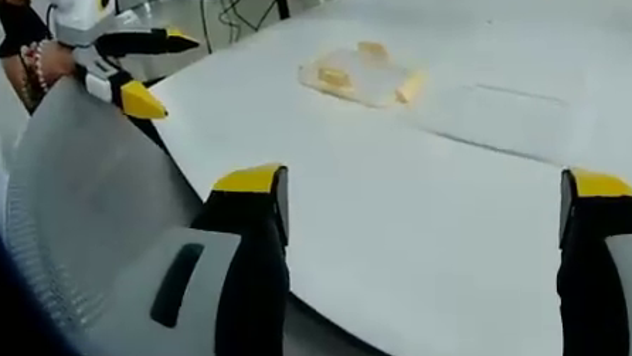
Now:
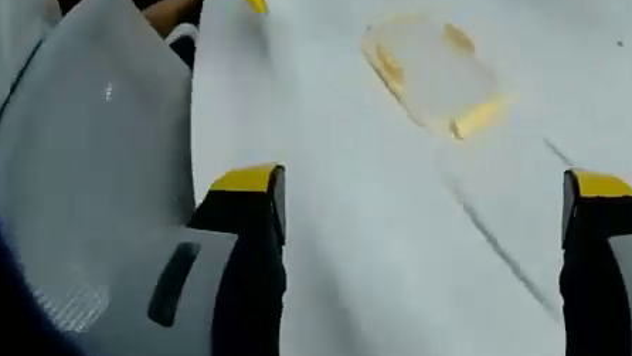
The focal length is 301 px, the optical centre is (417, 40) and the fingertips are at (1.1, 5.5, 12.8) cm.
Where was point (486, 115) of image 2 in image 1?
[416, 84]
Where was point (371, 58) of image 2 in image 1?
[313, 84]
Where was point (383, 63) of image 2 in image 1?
[327, 80]
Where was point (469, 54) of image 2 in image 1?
[383, 60]
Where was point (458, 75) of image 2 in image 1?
[383, 73]
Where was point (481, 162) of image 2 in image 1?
[430, 108]
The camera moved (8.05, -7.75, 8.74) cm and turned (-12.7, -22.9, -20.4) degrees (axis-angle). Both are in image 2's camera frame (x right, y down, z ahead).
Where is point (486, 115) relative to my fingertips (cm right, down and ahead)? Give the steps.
Match in image 1: (416, 84)
Lens distortion: small
With the camera's turn undone = (416, 84) rotated by (12.7, 22.9, 20.4) degrees = (536, 37)
Shift in y = 37 − 115 = -78 px
Pixels from centre = 37 − 40 = -3 px
Depth = (focal length × move down − pixels from centre × move ahead) ÷ shift = (301 × (-7.75) − (-3) × 8.74) ÷ (-78) = (-2332.75 − (-26.22)) ÷ (-78) = -2306.53 ÷ (-78) = 29.6 cm
Right of the camera ≈ 7.0 cm
Down from the camera ≈ 7.7 cm
From the fingertips = (right, down, depth) − fingertips = (7.0, 7.7, 29.6) − (1.1, 5.5, 12.8) = (5.9, 2.2, 16.8) cm
If I closed now, would that point be between the fingertips? no
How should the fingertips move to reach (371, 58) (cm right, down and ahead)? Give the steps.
Match in image 1: (313, 84)
Lens distortion: too large to triangulate
Estimated depth ≈ 35.4 cm
Right of the camera = (x − centre x) × depth ÷ focal length = (371 − 417) × 35.4 ÷ 301 = -5.4 cm
Down from the camera = (y − centre y) × depth ÷ focal length = (58 − 40) × 35.4 ÷ 301 = 2.1 cm
From the fingertips = (right, down, depth) − fingertips = (-5.4, 2.1, 35.4) − (1.1, 5.5, 12.8) = (-6.5, -3.4, 22.6) cm
If I closed now, would that point be between the fingertips? no
